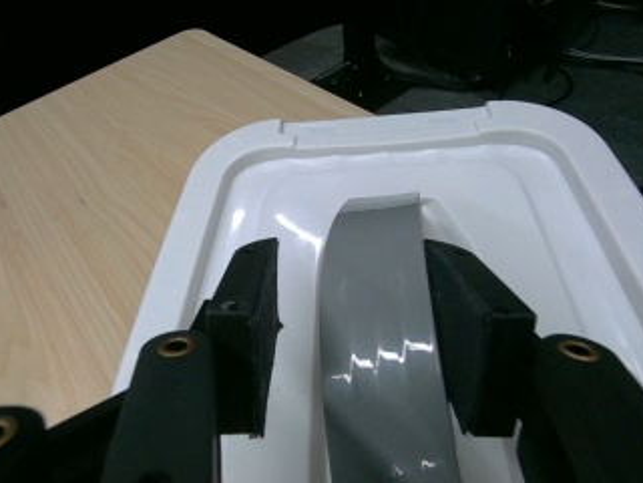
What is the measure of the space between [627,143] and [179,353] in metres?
1.661

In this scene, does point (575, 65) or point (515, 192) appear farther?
point (575, 65)

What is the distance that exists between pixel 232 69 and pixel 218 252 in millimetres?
413

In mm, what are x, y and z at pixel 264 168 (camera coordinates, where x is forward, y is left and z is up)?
(189, 25, 32)

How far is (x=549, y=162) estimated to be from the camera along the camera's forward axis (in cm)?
17.9

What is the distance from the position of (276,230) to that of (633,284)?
12.0 cm

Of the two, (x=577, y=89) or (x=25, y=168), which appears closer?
(x=25, y=168)

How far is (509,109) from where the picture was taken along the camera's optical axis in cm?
19.2

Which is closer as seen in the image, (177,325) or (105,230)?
(177,325)

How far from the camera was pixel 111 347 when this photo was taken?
0.287m

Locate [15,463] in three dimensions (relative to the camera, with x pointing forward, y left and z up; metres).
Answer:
(0.047, 0.034, -0.025)

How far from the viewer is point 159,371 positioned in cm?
6.2

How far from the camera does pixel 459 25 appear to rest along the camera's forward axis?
150.3 centimetres

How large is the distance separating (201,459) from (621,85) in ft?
6.378

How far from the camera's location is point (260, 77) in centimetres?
49.4

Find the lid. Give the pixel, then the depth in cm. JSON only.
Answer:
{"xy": [527, 170], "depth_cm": 17.9}

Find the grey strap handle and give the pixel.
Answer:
(378, 302)

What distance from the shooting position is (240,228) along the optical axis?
0.559ft

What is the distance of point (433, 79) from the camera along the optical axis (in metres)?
1.641
